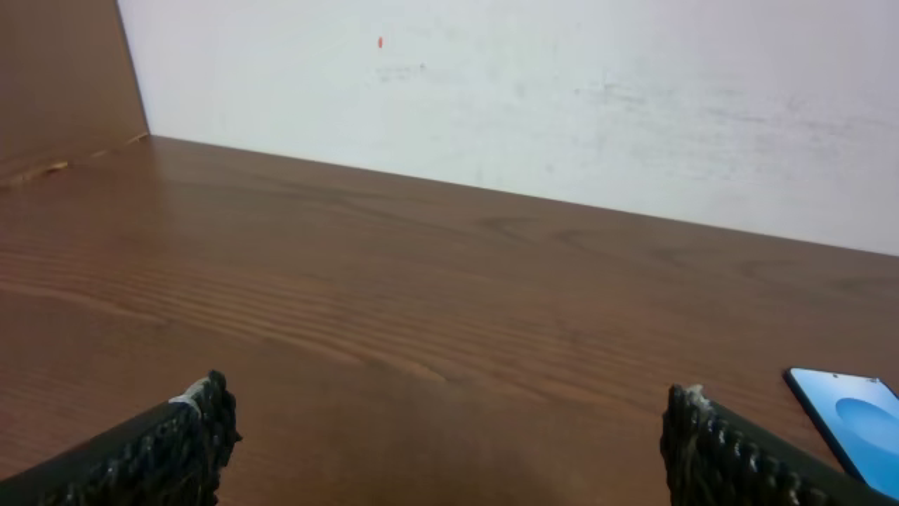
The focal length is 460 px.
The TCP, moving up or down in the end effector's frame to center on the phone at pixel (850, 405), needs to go 17 cm down.
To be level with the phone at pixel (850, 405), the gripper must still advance 18 cm.
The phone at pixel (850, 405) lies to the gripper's right.
